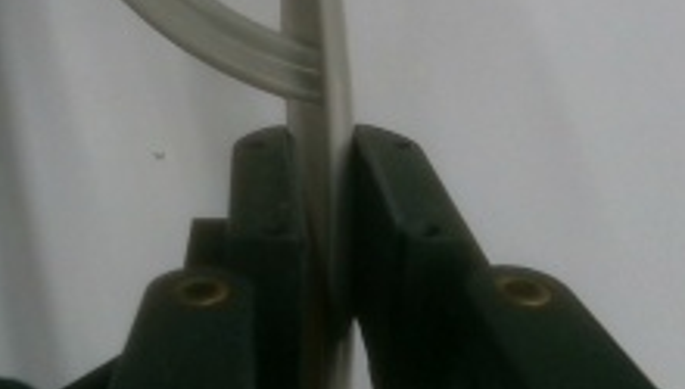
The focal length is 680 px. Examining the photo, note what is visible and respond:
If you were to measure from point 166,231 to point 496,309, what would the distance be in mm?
148

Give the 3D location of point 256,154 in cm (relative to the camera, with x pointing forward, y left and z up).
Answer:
(9.2, 1.2, 0.6)

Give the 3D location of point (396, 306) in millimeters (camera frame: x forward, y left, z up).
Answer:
(78, -6, -12)

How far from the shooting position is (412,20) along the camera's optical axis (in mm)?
263

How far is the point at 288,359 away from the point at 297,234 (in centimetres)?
1.4

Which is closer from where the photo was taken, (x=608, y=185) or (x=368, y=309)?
(x=368, y=309)

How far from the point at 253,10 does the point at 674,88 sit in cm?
21.3

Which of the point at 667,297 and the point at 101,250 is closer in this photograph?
the point at 101,250

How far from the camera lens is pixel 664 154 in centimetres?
32.1

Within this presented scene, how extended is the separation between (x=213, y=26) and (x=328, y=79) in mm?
18

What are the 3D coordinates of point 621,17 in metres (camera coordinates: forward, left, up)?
(0.325, -0.128, 0.083)

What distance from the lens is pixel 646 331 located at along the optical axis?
0.294 metres

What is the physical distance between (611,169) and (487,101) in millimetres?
68

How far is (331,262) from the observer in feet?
0.301

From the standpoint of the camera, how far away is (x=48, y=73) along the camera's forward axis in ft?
0.623

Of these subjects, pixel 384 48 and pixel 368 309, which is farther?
pixel 384 48

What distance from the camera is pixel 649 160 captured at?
0.315 m

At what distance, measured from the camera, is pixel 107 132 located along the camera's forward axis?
0.644ft

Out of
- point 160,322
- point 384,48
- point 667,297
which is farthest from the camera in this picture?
point 667,297

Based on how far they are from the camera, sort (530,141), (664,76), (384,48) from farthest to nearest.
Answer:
(664,76), (530,141), (384,48)

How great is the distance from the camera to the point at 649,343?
0.293m

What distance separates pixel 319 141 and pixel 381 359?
0.029 meters

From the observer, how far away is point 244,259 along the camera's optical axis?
0.074m
